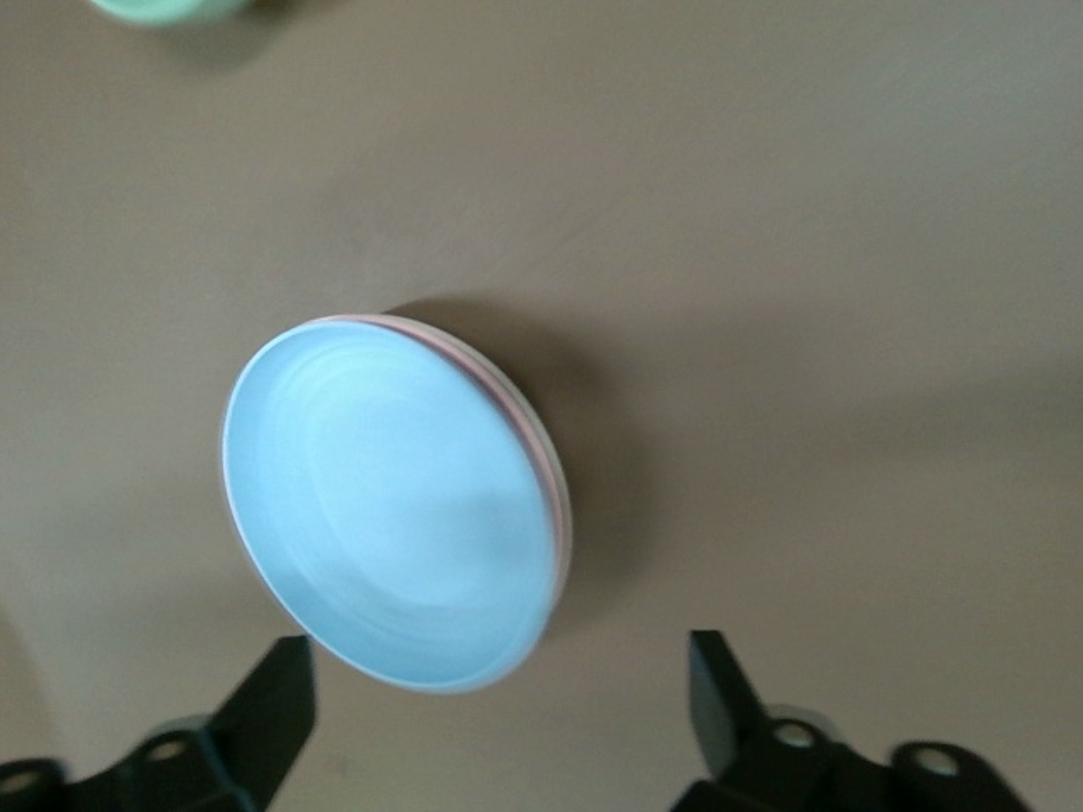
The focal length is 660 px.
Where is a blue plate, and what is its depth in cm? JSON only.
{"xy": [396, 491], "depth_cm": 33.0}
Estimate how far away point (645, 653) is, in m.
0.331
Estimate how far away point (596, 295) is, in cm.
29.4
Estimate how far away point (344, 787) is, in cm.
43.4
